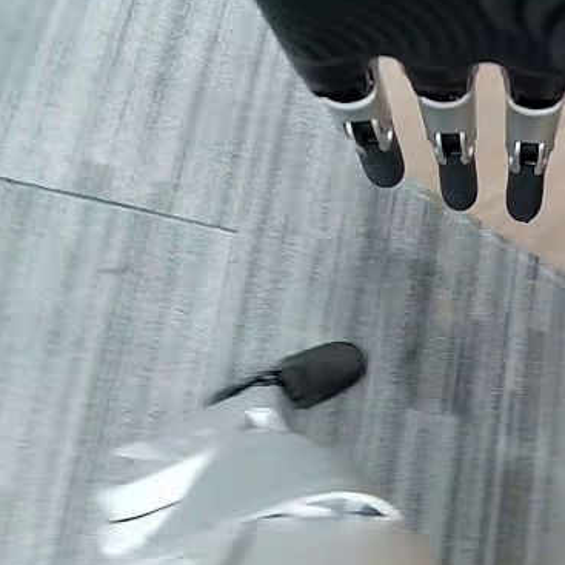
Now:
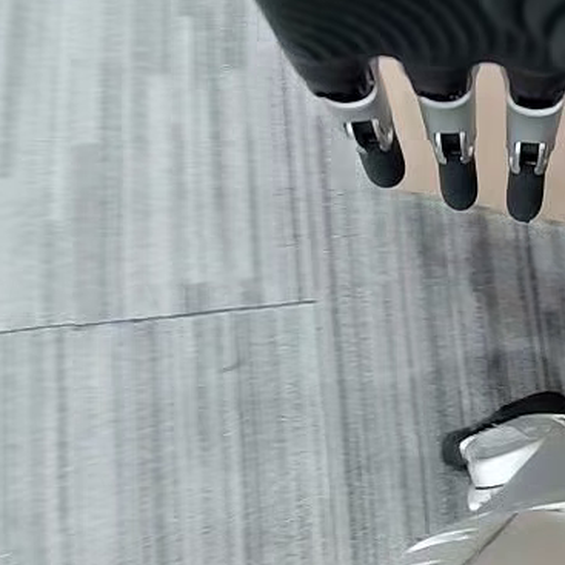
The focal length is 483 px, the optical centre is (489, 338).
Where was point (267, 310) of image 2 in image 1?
[175, 221]
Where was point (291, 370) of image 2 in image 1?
[186, 296]
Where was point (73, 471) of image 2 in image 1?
out of view
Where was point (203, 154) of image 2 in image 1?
[156, 32]
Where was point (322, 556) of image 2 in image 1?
hidden
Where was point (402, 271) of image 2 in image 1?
[343, 233]
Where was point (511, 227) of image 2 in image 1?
[464, 230]
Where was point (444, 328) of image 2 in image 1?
[369, 304]
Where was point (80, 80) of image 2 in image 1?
out of view
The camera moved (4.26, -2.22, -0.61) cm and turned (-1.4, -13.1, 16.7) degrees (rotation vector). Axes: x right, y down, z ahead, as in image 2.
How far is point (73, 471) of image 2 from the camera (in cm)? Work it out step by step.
In image 1: out of view, so can't triangulate
Depth by eye ≈ 61.2 cm
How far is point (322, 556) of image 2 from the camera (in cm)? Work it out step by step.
In image 1: hidden, so can't triangulate
Depth by eye ≈ 62.0 cm
